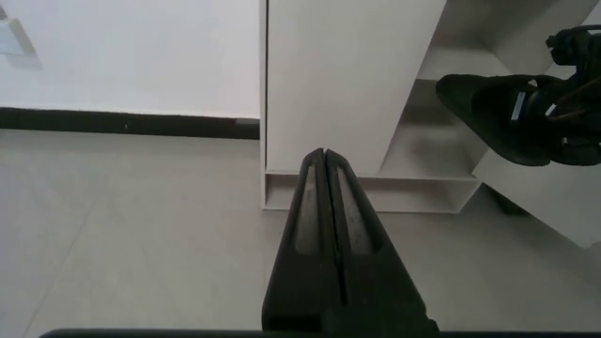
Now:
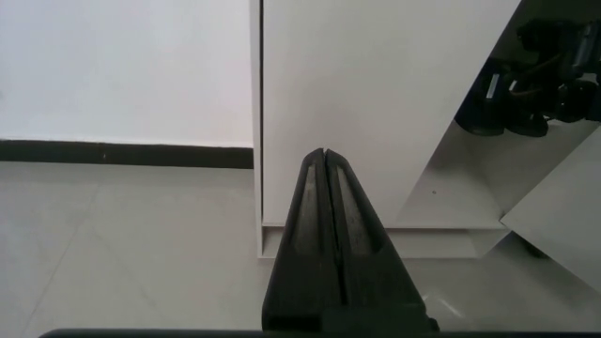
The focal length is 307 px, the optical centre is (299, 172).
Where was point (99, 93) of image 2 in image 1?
[125, 67]
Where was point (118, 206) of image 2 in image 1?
[140, 167]
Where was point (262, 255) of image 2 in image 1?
[265, 206]
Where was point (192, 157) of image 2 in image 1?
[203, 127]
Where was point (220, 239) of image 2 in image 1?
[229, 194]
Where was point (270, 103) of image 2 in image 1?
[276, 55]
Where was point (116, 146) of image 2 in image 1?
[138, 117]
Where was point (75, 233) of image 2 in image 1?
[104, 188]
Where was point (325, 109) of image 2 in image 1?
[318, 61]
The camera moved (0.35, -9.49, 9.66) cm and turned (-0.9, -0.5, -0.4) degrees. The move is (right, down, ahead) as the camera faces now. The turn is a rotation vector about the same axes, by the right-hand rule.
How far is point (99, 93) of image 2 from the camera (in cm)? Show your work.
Match in image 1: (125, 67)
Lens distortion: small
With the camera's turn undone = (125, 67) rotated by (0.9, 0.5, 0.4) degrees = (128, 61)
Parallax in y = 61 - 93 = -32 px
Pixels from centre = 61 - 172 = -111 px
Depth = (focal length * move down - pixels from centre * move ahead) / parallax = (307 * (-9.49) - (-111) * 9.66) / (-32) = (-2913.43 - (-1072.26)) / (-32) = -1841.17 / (-32) = 57.5 cm
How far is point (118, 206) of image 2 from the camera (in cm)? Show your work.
Match in image 1: (140, 167)
Lens distortion: small
With the camera's turn undone = (140, 167) rotated by (0.9, 0.5, 0.4) degrees = (143, 161)
Parallax in y = 161 - 206 = -45 px
Pixels from centre = 161 - 172 = -11 px
Depth = (focal length * move down - pixels from centre * move ahead) / parallax = (307 * (-9.49) - (-11) * 9.66) / (-45) = (-2913.43 - (-106.26)) / (-45) = -2807.17 / (-45) = 62.4 cm
